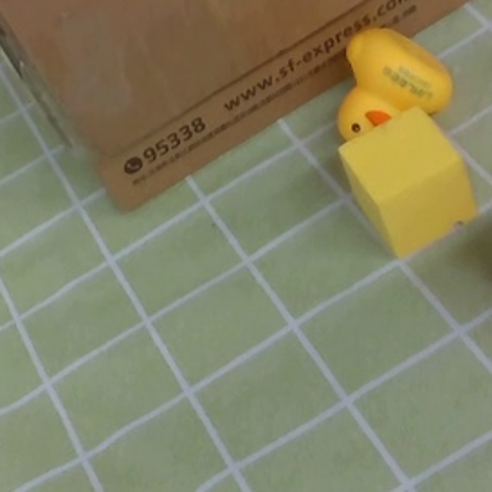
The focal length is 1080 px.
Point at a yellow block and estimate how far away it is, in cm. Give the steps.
Location: (408, 175)
Edge pixels: (381, 126), (439, 236)
Size in the image = √((439 − 381)² + (236 − 126)²) = 124 px
Actual size ≈ 5.0 cm
Distance = focal length × actual size / size in the image = 1080 × 5.0 / 124 = 43.5 cm
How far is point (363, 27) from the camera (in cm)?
48.1
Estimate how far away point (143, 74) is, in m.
0.443
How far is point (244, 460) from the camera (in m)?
0.413
